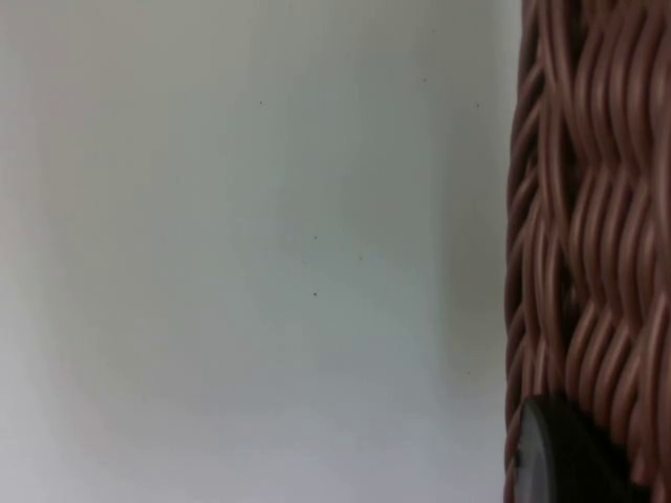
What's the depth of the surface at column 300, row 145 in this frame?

28.8 cm

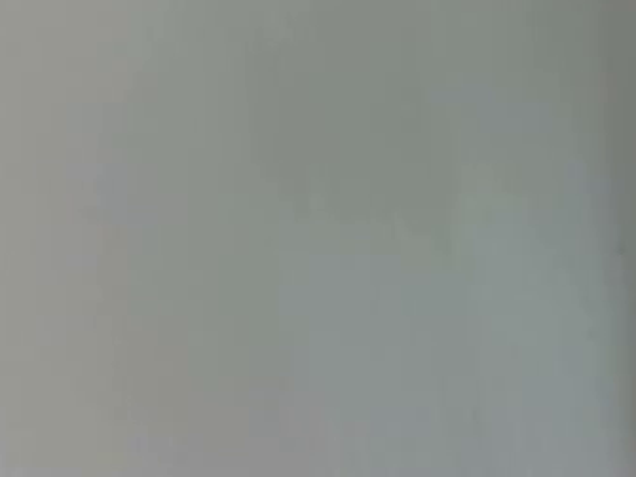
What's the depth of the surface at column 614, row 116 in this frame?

25.3 cm

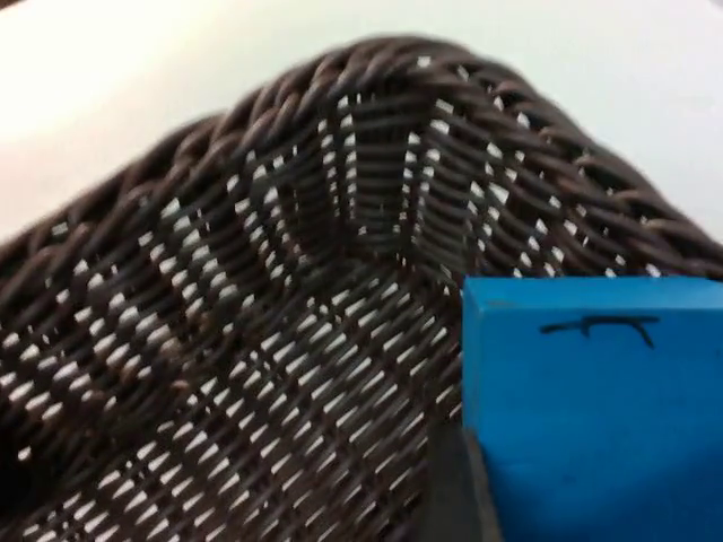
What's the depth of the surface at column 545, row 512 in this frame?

11.5 cm

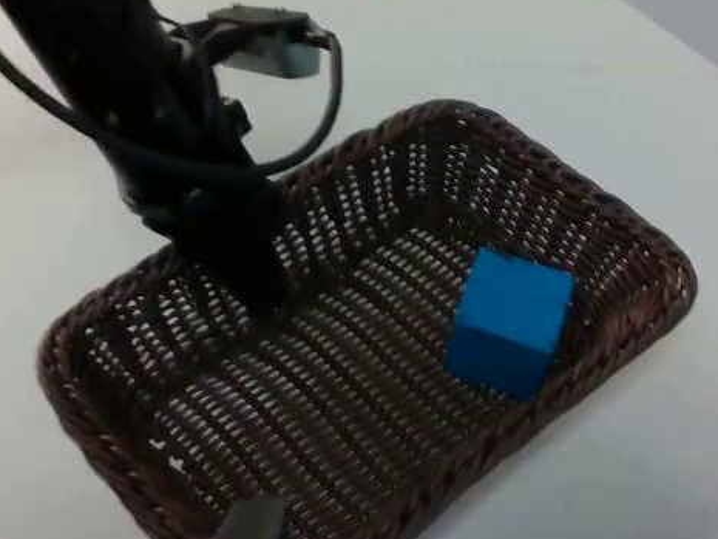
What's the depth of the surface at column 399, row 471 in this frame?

50.8 cm

